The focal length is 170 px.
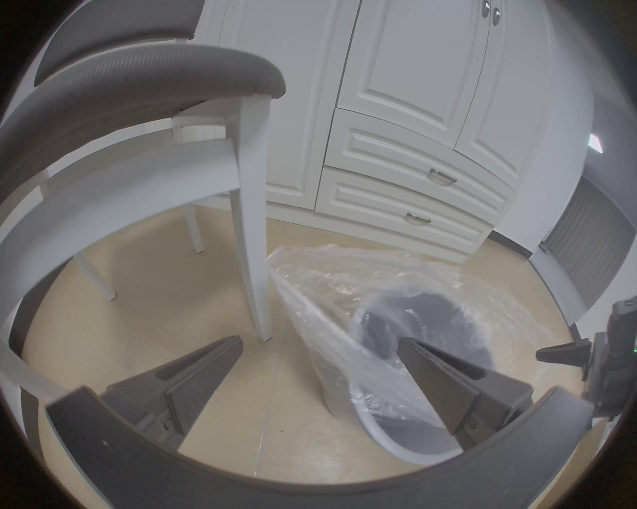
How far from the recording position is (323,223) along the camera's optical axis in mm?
695

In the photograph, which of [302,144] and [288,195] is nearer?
[302,144]

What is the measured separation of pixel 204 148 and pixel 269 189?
0.57m

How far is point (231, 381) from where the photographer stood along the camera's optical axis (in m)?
0.27

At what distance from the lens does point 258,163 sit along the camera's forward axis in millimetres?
122

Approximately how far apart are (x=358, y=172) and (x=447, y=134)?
32.5 centimetres

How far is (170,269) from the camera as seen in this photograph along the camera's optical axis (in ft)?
1.40

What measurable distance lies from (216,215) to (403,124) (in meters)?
0.77

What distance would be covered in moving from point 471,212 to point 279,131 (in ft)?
2.53

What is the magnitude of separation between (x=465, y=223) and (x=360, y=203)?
0.47 meters

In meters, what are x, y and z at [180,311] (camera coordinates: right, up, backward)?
(-0.348, -0.145, -0.349)

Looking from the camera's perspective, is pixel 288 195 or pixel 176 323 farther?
pixel 288 195

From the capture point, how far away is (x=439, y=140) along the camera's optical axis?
1.336 feet

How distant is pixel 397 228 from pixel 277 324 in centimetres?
56.6

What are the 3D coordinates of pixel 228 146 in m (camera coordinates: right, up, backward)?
(-0.063, 0.075, -0.099)

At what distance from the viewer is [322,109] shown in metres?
0.41

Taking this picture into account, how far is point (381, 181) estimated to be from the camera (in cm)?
53.4

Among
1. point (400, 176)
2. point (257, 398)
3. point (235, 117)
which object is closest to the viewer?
point (235, 117)

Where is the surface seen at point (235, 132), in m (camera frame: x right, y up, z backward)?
(-0.057, 0.085, -0.095)

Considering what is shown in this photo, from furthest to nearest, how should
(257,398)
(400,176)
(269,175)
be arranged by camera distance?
(269,175) → (400,176) → (257,398)

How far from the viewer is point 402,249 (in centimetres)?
73.5

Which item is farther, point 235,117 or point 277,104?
point 277,104

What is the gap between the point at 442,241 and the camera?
2.156 ft
